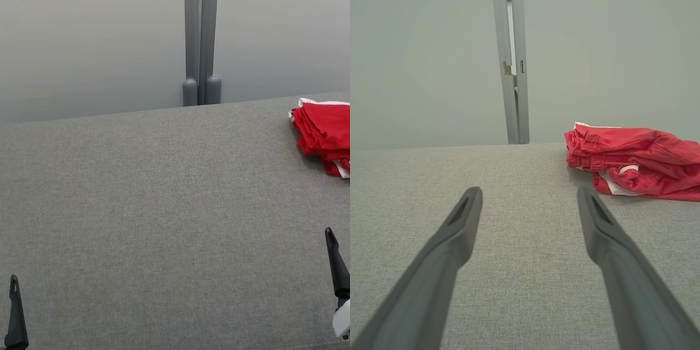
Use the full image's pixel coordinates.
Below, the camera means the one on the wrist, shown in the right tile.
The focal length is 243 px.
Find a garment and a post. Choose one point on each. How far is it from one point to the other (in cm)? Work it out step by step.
Garment: at (662, 160), depth ≈ 29.5 cm
Post: at (522, 97), depth ≈ 75.9 cm
Gap in the image plane ≈ 28.1 cm
Depth gap = 75.9 - 29.5 = 46.4 cm
Distance = sqrt(gap in the image plane^2 + depth gap^2) = sqrt(28.1^2 + 46.4^2) = 54.2 cm
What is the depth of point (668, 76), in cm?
69.1
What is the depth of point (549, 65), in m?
0.70
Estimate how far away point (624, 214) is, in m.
0.30
